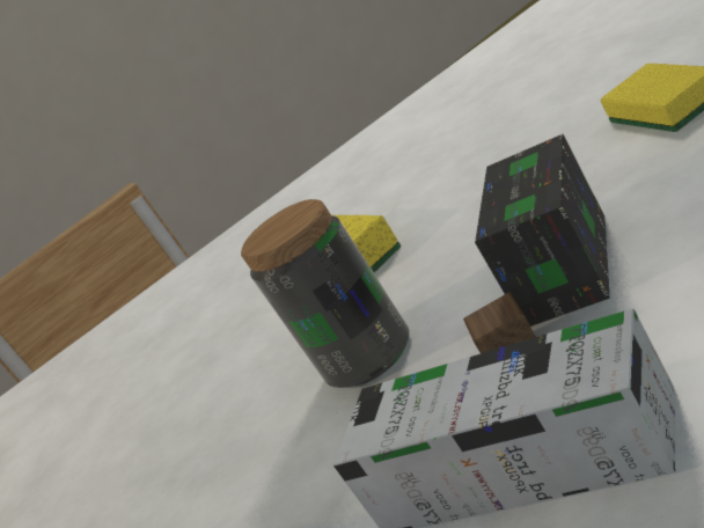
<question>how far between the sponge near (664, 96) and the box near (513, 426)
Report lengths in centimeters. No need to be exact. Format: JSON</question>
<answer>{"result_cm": 44}</answer>
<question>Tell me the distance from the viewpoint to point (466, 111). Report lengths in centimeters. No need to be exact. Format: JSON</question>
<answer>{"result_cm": 118}</answer>
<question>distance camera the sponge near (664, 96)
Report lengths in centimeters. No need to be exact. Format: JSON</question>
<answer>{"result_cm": 86}</answer>
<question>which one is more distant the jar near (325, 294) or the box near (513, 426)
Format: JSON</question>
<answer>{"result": "jar"}</answer>
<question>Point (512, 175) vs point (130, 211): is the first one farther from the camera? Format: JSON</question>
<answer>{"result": false}</answer>
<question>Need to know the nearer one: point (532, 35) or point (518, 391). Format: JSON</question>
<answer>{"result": "point (518, 391)"}</answer>
